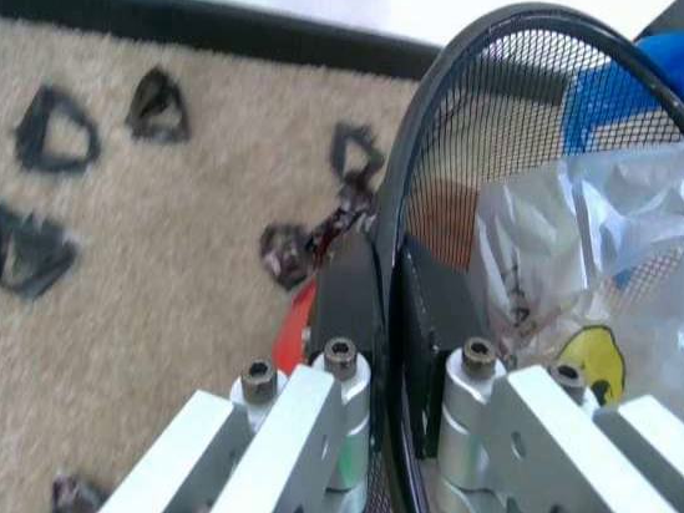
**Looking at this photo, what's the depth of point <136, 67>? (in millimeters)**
402

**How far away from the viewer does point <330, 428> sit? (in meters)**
0.078

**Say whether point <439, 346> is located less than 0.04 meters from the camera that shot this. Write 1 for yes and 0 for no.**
0

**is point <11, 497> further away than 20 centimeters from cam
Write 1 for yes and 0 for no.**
1

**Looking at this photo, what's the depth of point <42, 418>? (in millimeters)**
306

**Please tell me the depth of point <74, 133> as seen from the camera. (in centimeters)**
36.5

